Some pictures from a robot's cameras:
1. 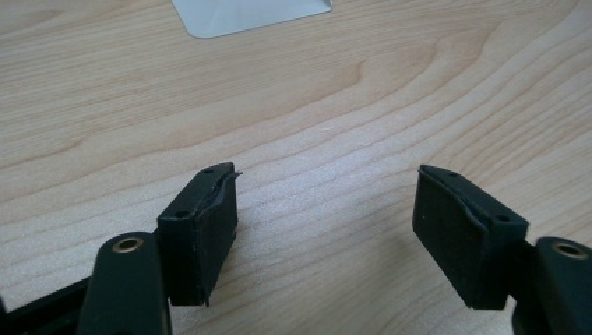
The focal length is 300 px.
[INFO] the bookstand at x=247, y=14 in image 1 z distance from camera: 6.8 inches
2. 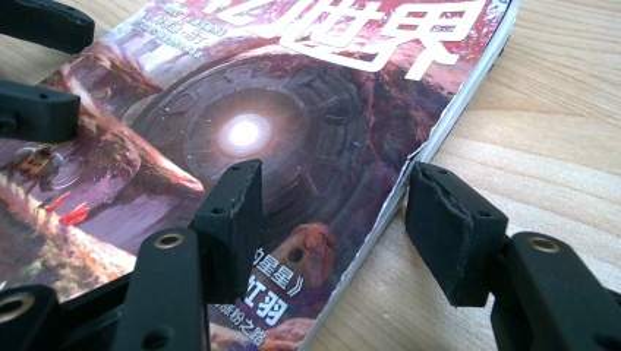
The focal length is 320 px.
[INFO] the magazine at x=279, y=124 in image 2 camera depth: 4.5 inches
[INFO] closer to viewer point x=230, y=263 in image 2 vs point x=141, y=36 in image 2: point x=230, y=263 in image 2
